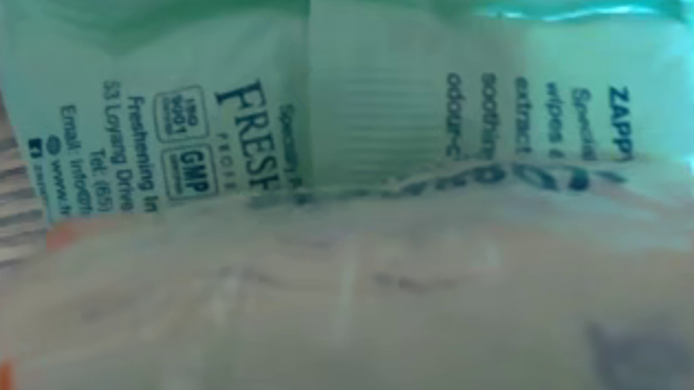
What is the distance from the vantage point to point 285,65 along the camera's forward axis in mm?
86

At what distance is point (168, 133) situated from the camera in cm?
8.6

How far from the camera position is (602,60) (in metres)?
0.078

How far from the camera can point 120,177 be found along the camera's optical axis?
0.087 metres

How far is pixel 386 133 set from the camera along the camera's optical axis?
0.080 meters

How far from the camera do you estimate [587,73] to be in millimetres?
77

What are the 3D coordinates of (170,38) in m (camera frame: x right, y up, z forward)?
(-0.022, 0.019, 0.092)

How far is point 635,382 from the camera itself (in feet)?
0.155

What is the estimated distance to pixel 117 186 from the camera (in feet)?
0.286

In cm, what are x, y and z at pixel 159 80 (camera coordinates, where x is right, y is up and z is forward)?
(-2.2, 1.3, 8.8)

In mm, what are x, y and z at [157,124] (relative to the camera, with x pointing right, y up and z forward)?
(-22, 8, 86)

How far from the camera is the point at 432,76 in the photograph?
0.080 metres
